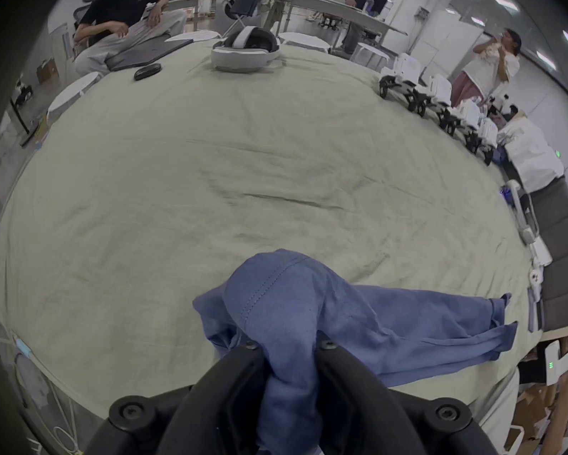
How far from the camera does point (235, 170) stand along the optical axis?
0.915 feet

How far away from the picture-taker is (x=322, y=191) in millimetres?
287

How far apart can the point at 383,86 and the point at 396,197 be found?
0.50m

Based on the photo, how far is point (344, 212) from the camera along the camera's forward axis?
0.909 feet

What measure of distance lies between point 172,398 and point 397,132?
1.947 feet

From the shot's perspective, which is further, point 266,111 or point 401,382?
point 266,111

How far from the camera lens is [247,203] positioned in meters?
0.26

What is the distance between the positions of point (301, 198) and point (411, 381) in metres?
0.29

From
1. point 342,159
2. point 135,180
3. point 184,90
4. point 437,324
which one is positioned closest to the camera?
point 437,324

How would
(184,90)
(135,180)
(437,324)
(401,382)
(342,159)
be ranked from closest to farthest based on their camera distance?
(401,382) < (437,324) < (135,180) < (342,159) < (184,90)

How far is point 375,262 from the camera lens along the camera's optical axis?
0.25m

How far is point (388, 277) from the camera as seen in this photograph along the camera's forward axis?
244 mm

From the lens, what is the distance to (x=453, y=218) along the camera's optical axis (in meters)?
0.34

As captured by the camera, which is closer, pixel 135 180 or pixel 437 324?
pixel 437 324

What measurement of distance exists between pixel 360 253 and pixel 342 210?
0.07 m

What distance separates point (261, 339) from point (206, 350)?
5.20 inches

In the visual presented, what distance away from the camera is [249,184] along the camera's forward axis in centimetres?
27.1

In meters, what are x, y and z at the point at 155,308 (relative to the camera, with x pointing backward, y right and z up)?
(-0.181, -0.143, -0.086)

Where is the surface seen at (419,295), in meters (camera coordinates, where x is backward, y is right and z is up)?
(-0.207, 0.171, -0.083)

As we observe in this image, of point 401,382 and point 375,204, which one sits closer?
point 401,382

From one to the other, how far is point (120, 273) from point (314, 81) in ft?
2.00

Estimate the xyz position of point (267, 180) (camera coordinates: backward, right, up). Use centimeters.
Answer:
(-27.9, -2.3, 6.6)

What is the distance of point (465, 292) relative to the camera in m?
0.26
